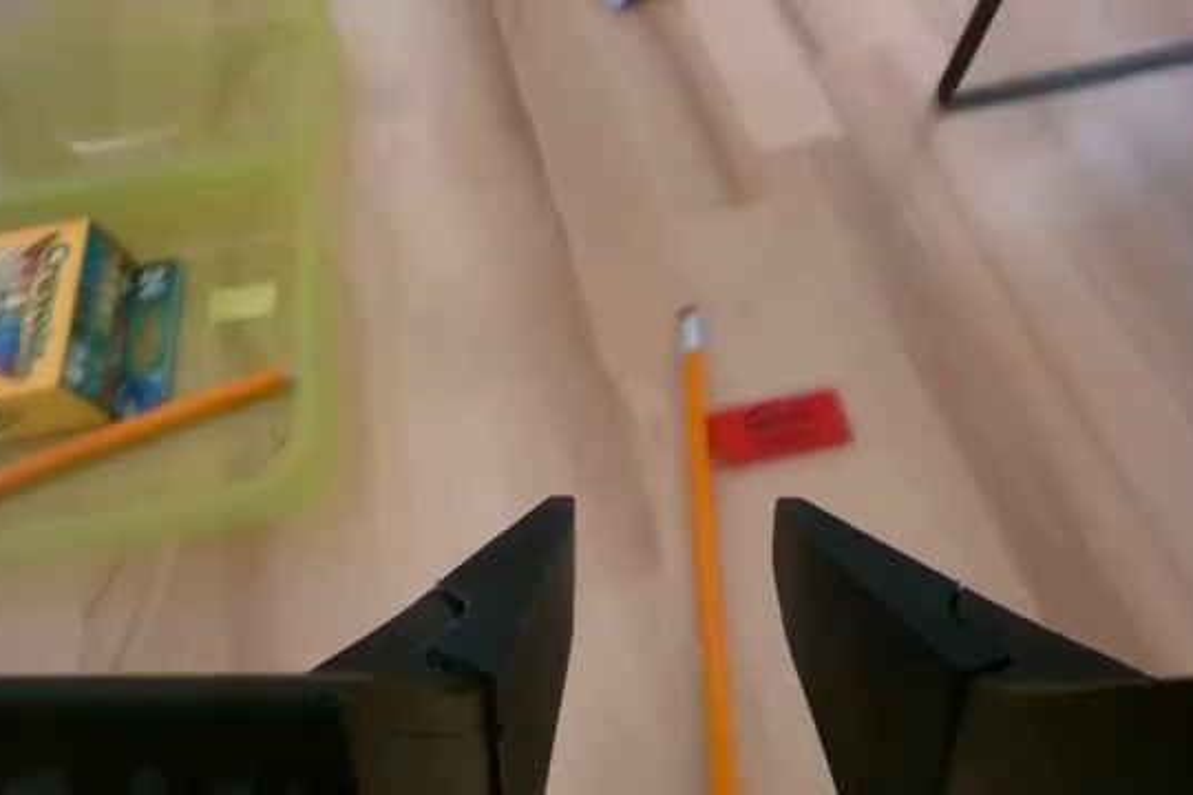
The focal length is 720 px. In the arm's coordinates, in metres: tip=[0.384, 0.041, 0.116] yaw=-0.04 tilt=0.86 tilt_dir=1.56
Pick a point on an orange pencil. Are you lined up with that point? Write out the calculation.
Orange pencil: pixel (692, 334)
Where the gripper would land if lowered straight down: (667, 661)
Error right in the picture ≈ 0.013 m
Error up in the picture ≈ 0.115 m
Picture right, in the arm's axes = (cos(yaw), sin(yaw)) = (cos(-0.04), sin(-0.04)) = (0.999, -0.040)
Picture up, in the arm's axes = (-sin(yaw), cos(yaw)) = (0.040, 0.999)
Move = error right * picture right + error up * picture up = 0.013 * (0.999, -0.040) + 0.115 * (0.040, 0.999) = (0.018, 0.114) m
Target = tip + move = (0.384, 0.041) + (0.018, 0.114) = (0.402, 0.155) m
Length of the move = sqrt(0.018^2 + 0.114^2) = 0.115 m
Lined up (within 0.02 m)? 0.115 >= 0.02, so no
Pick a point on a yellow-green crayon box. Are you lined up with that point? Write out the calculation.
Yellow-green crayon box: pixel (18, 308)
Where the gripper would land if lowered straight down: (667, 661)
Error right in the picture ≈ -0.211 m
Error up in the picture ≈ 0.106 m
Picture right, in the arm's axes = (cos(yaw), sin(yaw)) = (cos(-0.04), sin(-0.04)) = (0.999, -0.040)
Picture up, in the arm's axes = (-sin(yaw), cos(yaw)) = (0.040, 0.999)
Move = error right * picture right + error up * picture up = -0.211 * (0.999, -0.040) + 0.106 * (0.040, 0.999) = (-0.207, 0.114) m
Target = tip + move = (0.384, 0.041) + (-0.207, 0.114) = (0.177, 0.155) m
Length of the move = sqrt((-0.207)^2 + 0.114^2) = 0.236 m
Lined up (within 0.02 m)? 0.236 >= 0.02, so no
